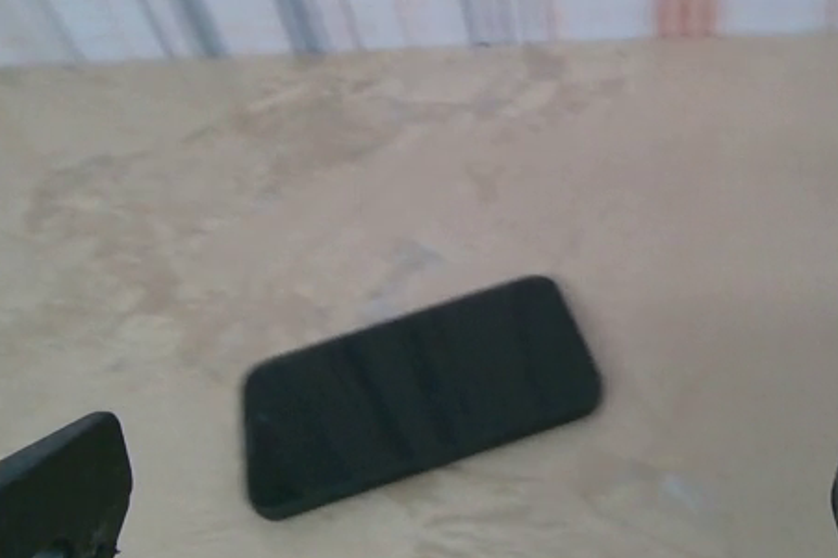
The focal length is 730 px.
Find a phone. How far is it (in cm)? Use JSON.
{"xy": [379, 405], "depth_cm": 30.6}
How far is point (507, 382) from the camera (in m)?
0.303
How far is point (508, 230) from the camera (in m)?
0.377
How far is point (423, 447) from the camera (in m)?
0.289
